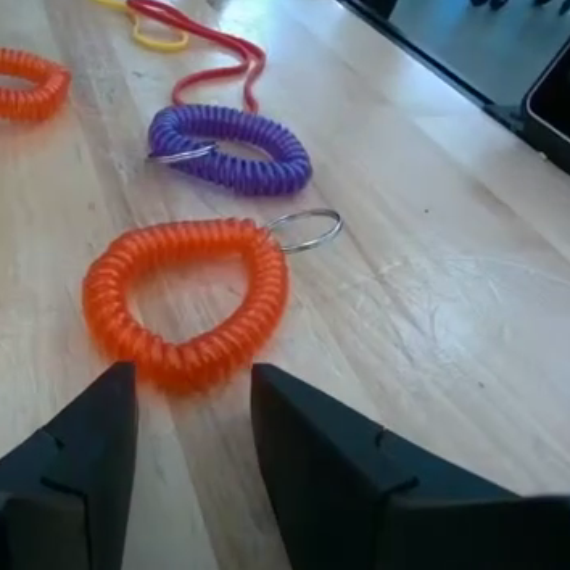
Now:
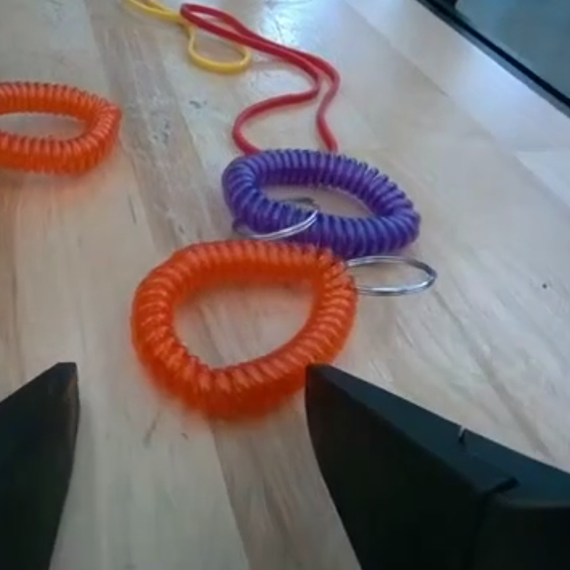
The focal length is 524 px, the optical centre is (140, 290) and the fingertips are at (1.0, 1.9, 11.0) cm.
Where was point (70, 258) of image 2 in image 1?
[22, 186]
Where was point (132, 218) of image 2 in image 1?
[79, 159]
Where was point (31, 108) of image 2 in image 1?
out of view
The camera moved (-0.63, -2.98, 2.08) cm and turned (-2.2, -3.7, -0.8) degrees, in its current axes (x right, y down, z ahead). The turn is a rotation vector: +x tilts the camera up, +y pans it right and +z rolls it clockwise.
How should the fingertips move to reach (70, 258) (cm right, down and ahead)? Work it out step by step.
Match in image 1: (22, 186)
Lens distortion: small
With the camera's turn undone = (22, 186) rotated by (2.2, 3.7, 0.8) degrees = (58, 165)
Disparity in y = 165 - 258 = -93 px
Pixels from centre = 165 - 290 = -125 px
Depth = (focal length * move down - pixels from centre * move ahead) / disparity = (524 * (-2.98) - (-125) * 2.08) / (-93) = (-1561.52 - (-260)) / (-93) = -1301.52 / (-93) = 14.0 cm
Right of the camera = (x - centre x) * depth / focal length = (70 - 140) * 14.0 / 524 = -1.9 cm
Down from the camera = (y - centre y) * depth / focal length = (258 - 290) * 14.0 / 524 = -0.9 cm
From the fingertips = (right, down, depth) - fingertips = (-1.9, -0.9, 14.0) - (1.0, 1.9, 11.0) = (-2.9, -2.8, 3.0) cm
Between the fingers? no
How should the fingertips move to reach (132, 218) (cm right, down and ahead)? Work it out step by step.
Match in image 1: (79, 159)
Lens distortion: small
With the camera's turn undone = (79, 159) rotated by (2.2, 3.7, 0.8) degrees = (115, 138)
Disparity in y = 138 - 218 = -80 px
Pixels from centre = 138 - 290 = -152 px
Depth = (focal length * move down - pixels from centre * move ahead) / disparity = (524 * (-2.98) - (-152) * 2.08) / (-80) = (-1561.52 - (-316.16)) / (-80) = -1245.36 / (-80) = 15.6 cm
Right of the camera = (x - centre x) * depth / focal length = (132 - 140) * 15.6 / 524 = -0.2 cm
Down from the camera = (y - centre y) * depth / focal length = (218 - 290) * 15.6 / 524 = -2.1 cm
From the fingertips = (right, down, depth) - fingertips = (-0.2, -2.1, 15.6) - (1.0, 1.9, 11.0) = (-1.2, -4.0, 4.6) cm
Between the fingers? no
